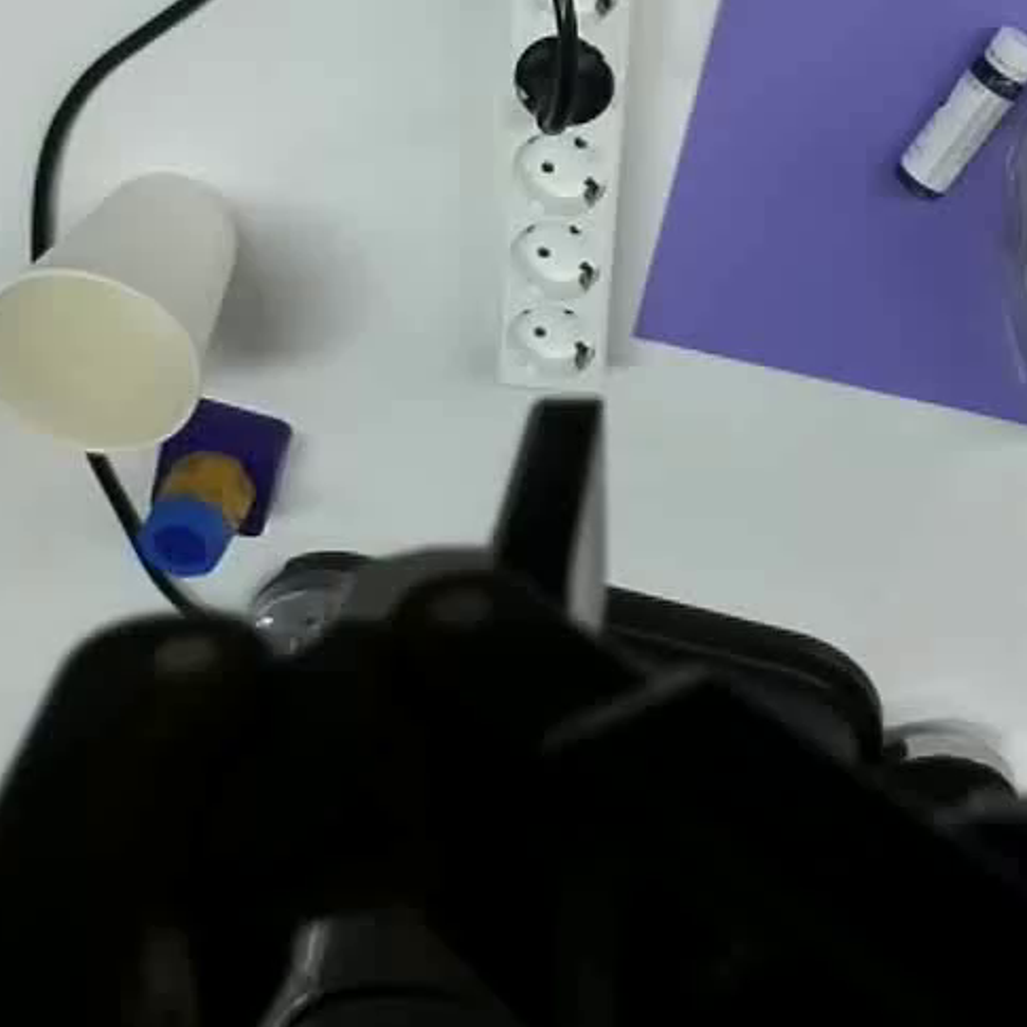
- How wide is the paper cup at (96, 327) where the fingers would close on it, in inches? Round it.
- About 3 inches, judging by the image.
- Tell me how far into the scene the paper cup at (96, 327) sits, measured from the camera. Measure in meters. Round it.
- Roughly 0.59 meters.
